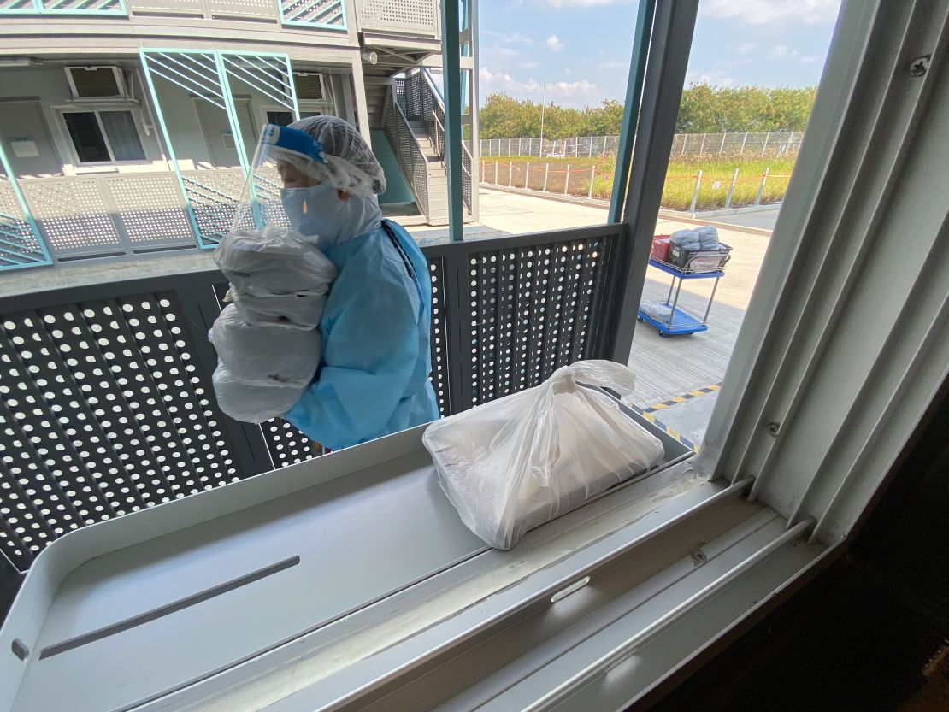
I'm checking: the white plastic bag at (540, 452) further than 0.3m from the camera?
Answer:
Yes
